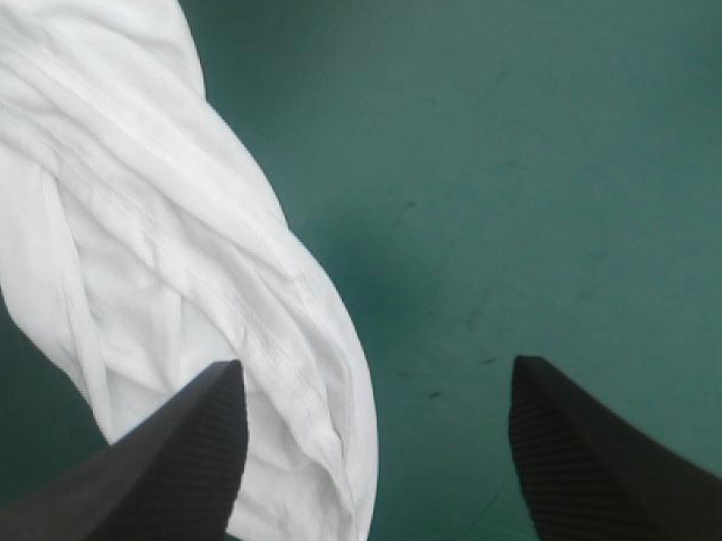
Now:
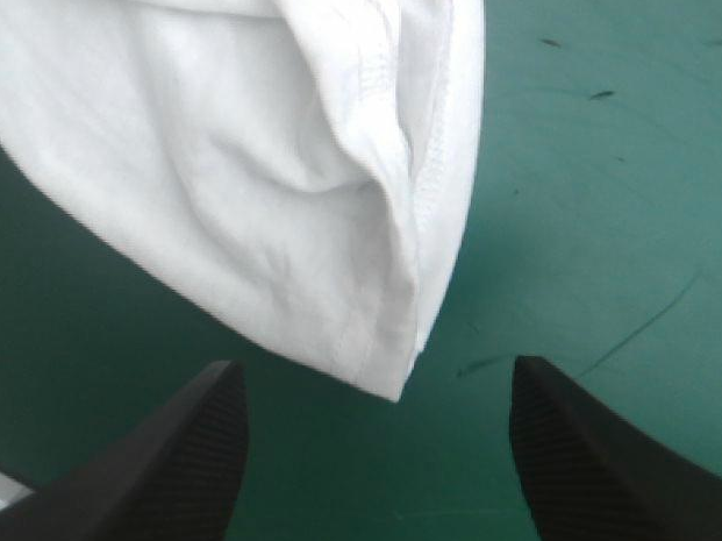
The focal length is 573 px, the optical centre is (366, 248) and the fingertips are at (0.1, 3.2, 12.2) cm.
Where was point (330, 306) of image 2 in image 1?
[311, 529]
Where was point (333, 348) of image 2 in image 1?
out of view
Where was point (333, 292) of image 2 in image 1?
[312, 521]
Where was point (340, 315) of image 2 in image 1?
[317, 534]
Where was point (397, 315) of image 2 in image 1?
[347, 530]
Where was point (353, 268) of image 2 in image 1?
[321, 506]
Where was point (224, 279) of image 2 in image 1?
[252, 522]
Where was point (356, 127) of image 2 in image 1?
[311, 440]
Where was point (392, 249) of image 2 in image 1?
[338, 499]
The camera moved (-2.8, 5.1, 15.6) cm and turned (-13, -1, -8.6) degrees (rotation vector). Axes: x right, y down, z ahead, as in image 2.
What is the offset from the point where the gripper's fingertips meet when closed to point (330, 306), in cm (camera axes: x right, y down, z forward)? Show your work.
Match in image 1: (311, 529)
Lens distortion: small
Corrected for the turn = (311, 529) rotated by (13, 1, 8.6) degrees = (296, 372)
Parallax in y = 372 - 306 = 66 px
Pixels from centre = 372 - 248 = 124 px
Depth = (focal length * move down - pixels from centre * move ahead) / parallax = (573 * 5.1 - 124 * 15.6) / 66 = (2922.3 - 1934.4) / 66 = 987.9 / 66 = 15.0 cm
Right of the camera = (x - centre x) * depth / focal length = (330 - 366) * 15.0 / 573 = -0.9 cm
Down from the camera = (y - centre y) * depth / focal length = (306 - 248) * 15.0 / 573 = 1.5 cm
From the fingertips = (right, down, depth) - fingertips = (-0.9, 1.5, 15.0) - (0.1, 3.2, 12.2) = (-1.0, -1.7, 2.8) cm
Would closing now pinch that exact spot? no
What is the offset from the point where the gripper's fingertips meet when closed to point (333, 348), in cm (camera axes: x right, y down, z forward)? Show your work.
Match in image 1: out of view, so can't triangulate
Depth: about 15.7 cm
Right of the camera = (x - centre x) * depth / focal length = (333 - 366) * 15.7 / 573 = -0.9 cm
Down from the camera = (y - centre y) * depth / focal length = (348 - 248) * 15.7 / 573 = 2.7 cm
From the fingertips = (right, down, depth) - fingertips = (-0.9, 2.7, 15.7) - (0.1, 3.2, 12.2) = (-1.0, -0.5, 3.5) cm
Would closing now pinch that exact spot? no
